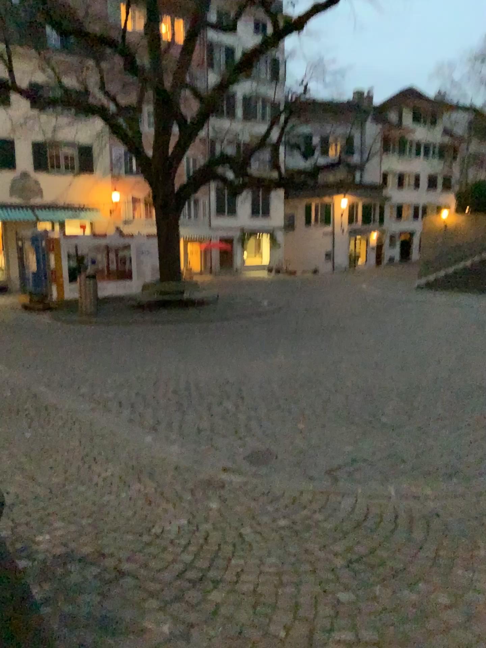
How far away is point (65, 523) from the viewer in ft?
10.3

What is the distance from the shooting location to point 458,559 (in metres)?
2.80

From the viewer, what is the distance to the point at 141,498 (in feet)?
11.7

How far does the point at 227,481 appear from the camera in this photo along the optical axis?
394cm

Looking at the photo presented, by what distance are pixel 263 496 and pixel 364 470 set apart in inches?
35.4

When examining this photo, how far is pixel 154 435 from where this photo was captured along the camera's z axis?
498cm

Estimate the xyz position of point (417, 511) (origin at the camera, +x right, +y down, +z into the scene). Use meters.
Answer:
(1.12, 1.23, 3.39)

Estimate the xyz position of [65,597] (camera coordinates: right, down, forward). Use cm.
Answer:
(-77, 122, 233)

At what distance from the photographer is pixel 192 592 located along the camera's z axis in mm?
2432

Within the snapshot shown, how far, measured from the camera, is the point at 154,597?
2.37 metres

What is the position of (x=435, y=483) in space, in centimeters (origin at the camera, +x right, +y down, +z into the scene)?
(138, 119, 382)

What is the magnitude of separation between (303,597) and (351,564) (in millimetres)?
426

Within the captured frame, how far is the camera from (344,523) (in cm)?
323

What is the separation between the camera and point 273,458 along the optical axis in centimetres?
439
